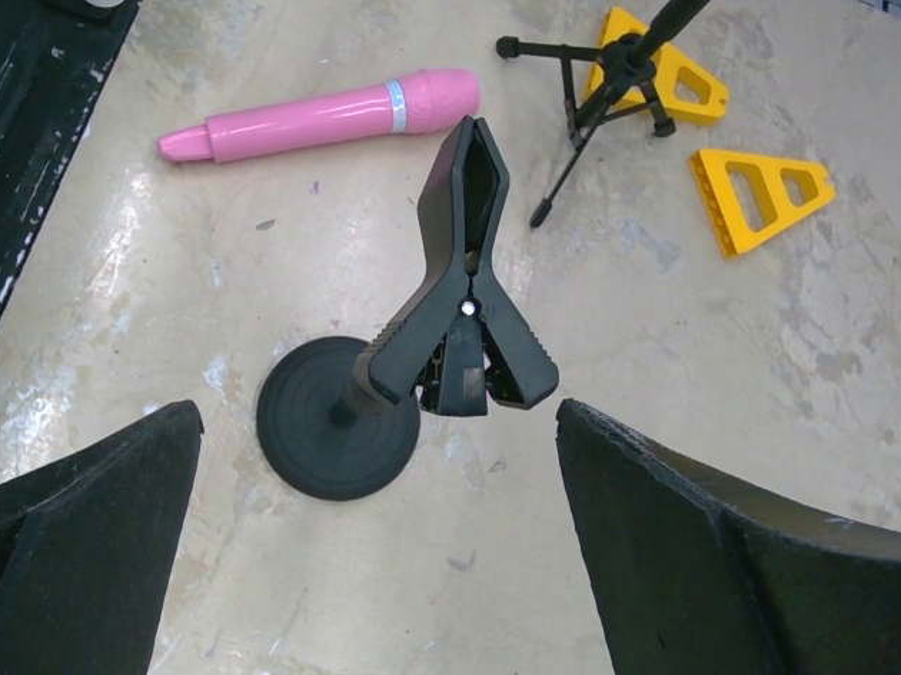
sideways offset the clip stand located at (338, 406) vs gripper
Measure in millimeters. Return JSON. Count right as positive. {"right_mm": -26}
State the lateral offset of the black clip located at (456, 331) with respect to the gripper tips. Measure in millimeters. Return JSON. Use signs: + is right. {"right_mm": 21}
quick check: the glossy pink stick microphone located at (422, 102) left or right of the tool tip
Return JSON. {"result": "right"}
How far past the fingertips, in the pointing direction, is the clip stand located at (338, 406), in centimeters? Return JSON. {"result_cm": 16.7}
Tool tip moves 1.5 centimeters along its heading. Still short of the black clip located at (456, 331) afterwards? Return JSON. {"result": true}
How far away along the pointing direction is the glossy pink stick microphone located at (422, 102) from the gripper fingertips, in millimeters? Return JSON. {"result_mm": 352}
